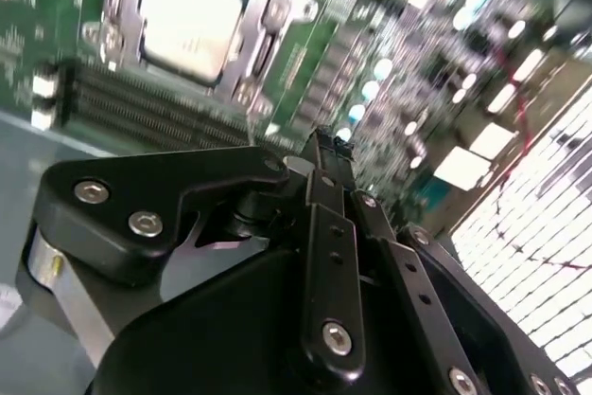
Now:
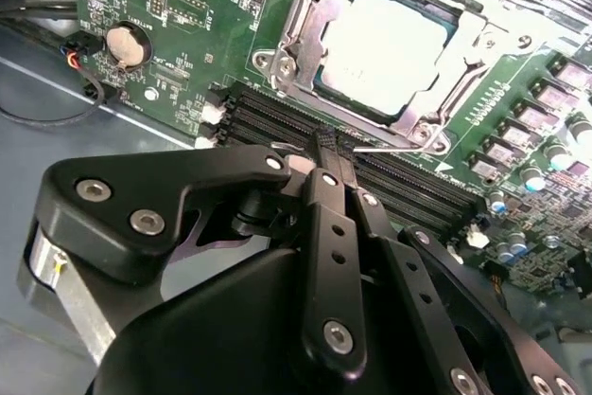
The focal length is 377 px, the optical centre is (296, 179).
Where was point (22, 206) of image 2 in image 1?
out of view
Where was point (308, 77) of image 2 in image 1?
[133, 48]
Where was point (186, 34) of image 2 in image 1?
[13, 10]
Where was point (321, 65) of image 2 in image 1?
[142, 35]
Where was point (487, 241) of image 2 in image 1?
hidden
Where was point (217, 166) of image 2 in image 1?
on the gripper
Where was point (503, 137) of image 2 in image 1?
[308, 95]
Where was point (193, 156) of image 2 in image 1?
on the gripper
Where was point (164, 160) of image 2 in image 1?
on the gripper
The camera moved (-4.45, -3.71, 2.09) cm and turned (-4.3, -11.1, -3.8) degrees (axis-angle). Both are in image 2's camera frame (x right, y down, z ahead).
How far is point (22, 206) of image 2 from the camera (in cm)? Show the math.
In image 1: out of view, so can't triangulate
Depth ≈ 15.6 cm
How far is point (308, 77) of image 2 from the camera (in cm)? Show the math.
In image 1: (133, 48)
Lens distortion: small
Without the rotation = (133, 48) rotated by (4.3, 11.1, 3.8) degrees = (220, 16)
Disparity in x = 220 - 308 = -88 px
Pixels from centre = 220 - 296 = -76 px
Depth = (focal length * move right - pixels from centre * move ahead) / disparity = (377 * (-4.45) - (-76) * 2.09) / (-88) = (-1677.65 - (-158.84)) / (-88) = -1518.81 / (-88) = 17.3 cm
